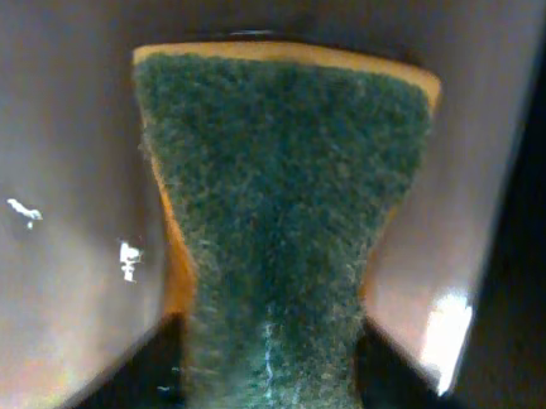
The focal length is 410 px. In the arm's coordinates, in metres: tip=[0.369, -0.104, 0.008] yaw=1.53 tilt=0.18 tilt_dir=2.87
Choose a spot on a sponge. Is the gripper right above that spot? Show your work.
Sponge: pixel (288, 124)
Where the gripper would land: (265, 335)
Gap right in the picture ≈ 0.004 m
Gap up in the picture ≈ 0.049 m
Picture right, in the arm's axes = (cos(yaw), sin(yaw)) = (cos(1.53), sin(1.53)) = (0.041, 0.999)
Picture up, in the arm's axes = (-sin(yaw), cos(yaw)) = (-0.999, 0.041)
Move = gap right · picture right + gap up · picture up = 0.004 · (0.041, 0.999) + 0.049 · (-0.999, 0.041) = (-0.049, 0.006) m
Goal = tip + move = (0.369, -0.104) + (-0.049, 0.006) = (0.320, -0.098) m
Distance to move = √((-0.049)² + 0.006²) = 0.049 m
Lined up (within 0.02 m)? 0.049 ≥ 0.02, so no
